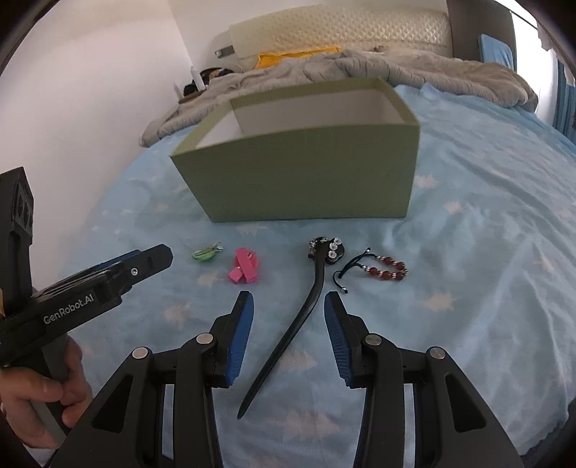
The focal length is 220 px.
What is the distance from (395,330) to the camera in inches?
5.61

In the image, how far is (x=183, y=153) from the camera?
19.0cm

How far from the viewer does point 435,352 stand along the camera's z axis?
0.064 metres

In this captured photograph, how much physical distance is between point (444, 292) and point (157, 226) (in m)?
0.376

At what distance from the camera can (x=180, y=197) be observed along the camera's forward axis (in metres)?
0.340

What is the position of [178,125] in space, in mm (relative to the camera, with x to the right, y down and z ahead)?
(-376, -403, 638)

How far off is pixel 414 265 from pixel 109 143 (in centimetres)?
139.5

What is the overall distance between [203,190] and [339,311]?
19.4cm

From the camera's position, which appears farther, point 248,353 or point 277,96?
point 277,96

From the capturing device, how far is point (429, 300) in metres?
0.149

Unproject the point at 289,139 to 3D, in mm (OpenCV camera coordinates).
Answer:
(3, -79, 163)

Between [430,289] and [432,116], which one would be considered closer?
[430,289]

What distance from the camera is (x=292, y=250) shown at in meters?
0.215

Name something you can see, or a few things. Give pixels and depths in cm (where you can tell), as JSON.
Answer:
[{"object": "black hair stick", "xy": [288, 341], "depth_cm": 15.1}, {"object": "bead bracelet", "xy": [382, 270]}]

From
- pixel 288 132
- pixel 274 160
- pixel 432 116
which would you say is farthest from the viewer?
pixel 432 116

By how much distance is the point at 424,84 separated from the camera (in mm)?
423

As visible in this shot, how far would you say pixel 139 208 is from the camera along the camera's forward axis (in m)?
0.366

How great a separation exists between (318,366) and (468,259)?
0.548 ft
